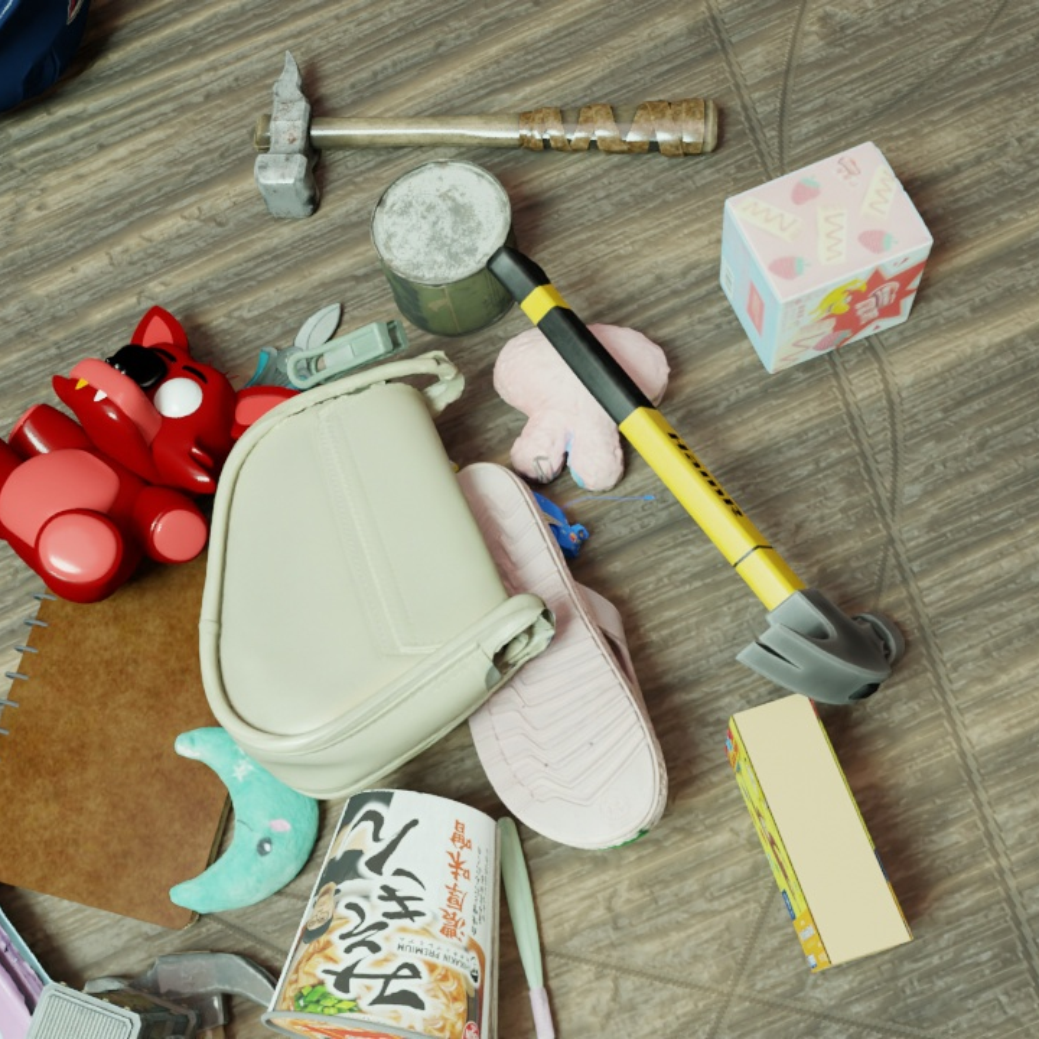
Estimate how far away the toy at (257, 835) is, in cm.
76.3
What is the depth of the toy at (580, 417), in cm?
81.9
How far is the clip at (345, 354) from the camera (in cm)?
76.7
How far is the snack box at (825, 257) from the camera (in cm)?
79.6
